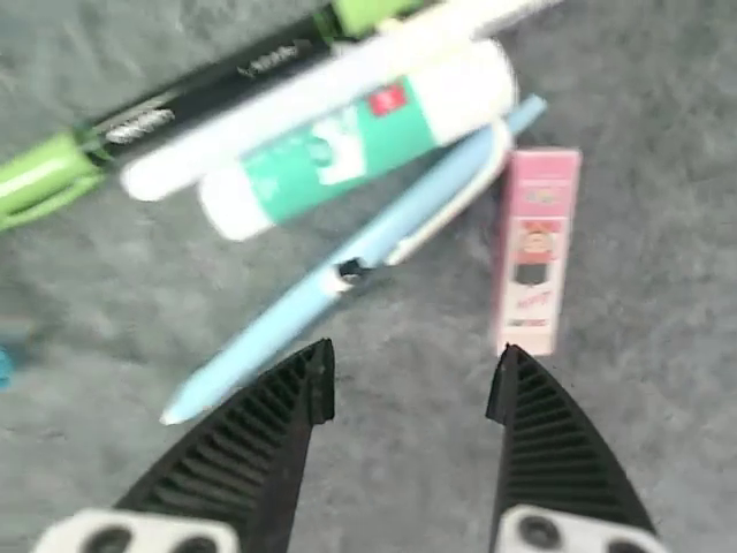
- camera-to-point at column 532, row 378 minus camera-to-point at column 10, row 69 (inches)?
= -1.1
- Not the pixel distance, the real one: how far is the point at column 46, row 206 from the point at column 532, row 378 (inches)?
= 5.6
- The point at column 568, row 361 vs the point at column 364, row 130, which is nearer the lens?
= point at column 364, row 130
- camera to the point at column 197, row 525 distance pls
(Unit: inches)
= 2.9
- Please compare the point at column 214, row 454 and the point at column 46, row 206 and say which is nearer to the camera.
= point at column 214, row 454
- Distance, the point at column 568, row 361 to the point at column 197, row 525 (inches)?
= 5.4
